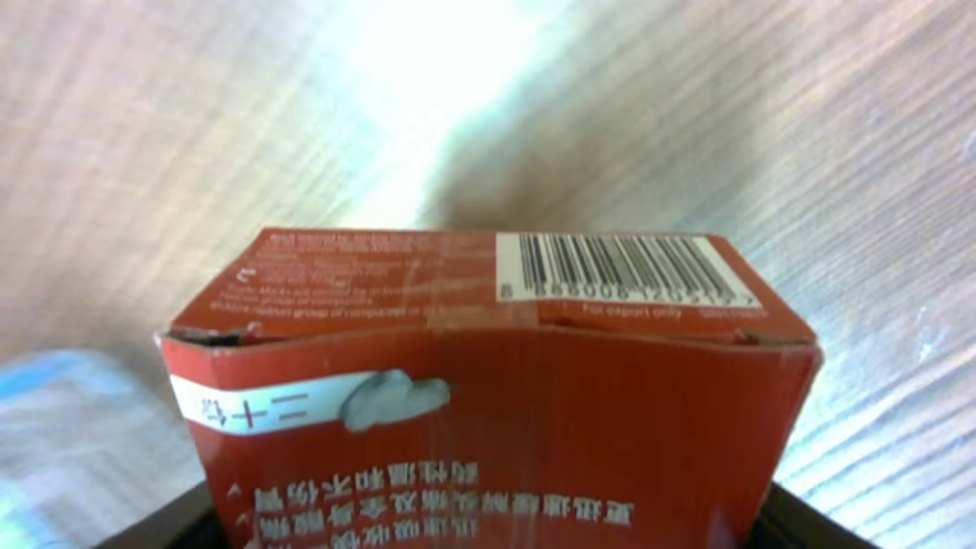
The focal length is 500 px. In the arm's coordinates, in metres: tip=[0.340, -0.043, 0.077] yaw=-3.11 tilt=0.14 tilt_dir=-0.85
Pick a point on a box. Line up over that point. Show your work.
Box: pixel (455, 389)
Spot straight below the gripper: (507, 294)
Offset right in the image ~ 0.000 m
Offset up in the image ~ 0.033 m, ignoring height (the point only appears below the landing spot because of the viewpoint)
Image right, in the arm's axes = (cos(yaw), sin(yaw)) = (cos(-3.11), sin(-3.11)) = (-1.000, -0.032)
Image up, in the arm's axes = (-sin(yaw), cos(yaw)) = (0.032, -1.000)
Move = offset right * image right + offset up * image up = 0.000 * (-1.000, -0.032) + 0.033 * (0.032, -1.000) = (0.001, -0.033) m
Goal = tip + move = (0.340, -0.043) + (0.001, -0.033) = (0.341, -0.076) m
Length of the move = sqrt(0.001**2 + (-0.033)**2) = 0.033 m
Lined up before moving (within 0.02 m)? 0.033 >= 0.02, so no
